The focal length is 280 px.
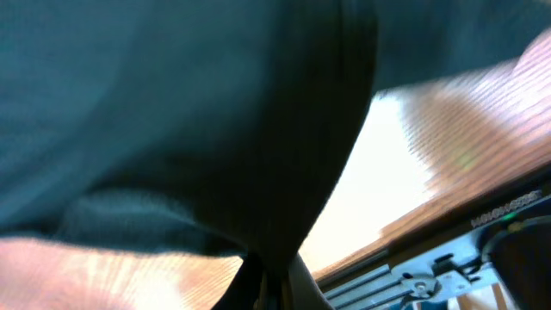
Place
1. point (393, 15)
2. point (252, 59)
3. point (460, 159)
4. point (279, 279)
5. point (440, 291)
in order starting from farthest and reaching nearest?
1. point (440, 291)
2. point (460, 159)
3. point (252, 59)
4. point (393, 15)
5. point (279, 279)

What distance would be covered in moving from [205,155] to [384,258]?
18.2 cm

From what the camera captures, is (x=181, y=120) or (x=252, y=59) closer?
(x=252, y=59)

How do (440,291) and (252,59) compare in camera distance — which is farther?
(440,291)

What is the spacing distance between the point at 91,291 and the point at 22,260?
0.299 ft

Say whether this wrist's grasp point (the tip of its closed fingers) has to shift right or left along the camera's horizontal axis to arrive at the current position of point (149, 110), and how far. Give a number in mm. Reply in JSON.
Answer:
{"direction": "left", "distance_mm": 89}

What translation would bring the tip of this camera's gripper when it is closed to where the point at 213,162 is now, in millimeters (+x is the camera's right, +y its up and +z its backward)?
(-45, 29, -115)

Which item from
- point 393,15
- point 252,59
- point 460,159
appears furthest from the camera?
point 460,159

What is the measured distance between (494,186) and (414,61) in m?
0.107

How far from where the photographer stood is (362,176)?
0.713 ft

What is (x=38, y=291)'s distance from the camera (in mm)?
394

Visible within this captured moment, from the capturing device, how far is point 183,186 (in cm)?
21.7

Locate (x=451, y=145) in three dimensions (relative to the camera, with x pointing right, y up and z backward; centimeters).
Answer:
(12.5, 0.6, -19.4)

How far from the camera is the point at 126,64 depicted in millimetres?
184

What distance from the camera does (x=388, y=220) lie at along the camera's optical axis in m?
0.240

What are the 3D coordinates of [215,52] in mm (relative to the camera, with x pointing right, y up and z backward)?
(-36, 63, -174)

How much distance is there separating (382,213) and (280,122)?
12.2cm

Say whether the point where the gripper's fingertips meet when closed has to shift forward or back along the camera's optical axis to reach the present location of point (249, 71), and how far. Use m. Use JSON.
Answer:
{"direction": "forward", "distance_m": 0.084}

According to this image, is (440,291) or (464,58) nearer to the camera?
(464,58)

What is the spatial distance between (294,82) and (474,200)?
0.152 m

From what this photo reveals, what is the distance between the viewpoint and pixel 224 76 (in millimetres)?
182

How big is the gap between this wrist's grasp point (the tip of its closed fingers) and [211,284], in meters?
0.276

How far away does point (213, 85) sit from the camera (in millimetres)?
186

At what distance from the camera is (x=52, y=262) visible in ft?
1.133

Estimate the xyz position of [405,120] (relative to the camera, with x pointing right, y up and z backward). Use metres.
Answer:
(0.089, 0.023, -0.187)

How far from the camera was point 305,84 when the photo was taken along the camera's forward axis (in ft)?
0.582

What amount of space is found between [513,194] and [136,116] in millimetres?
273
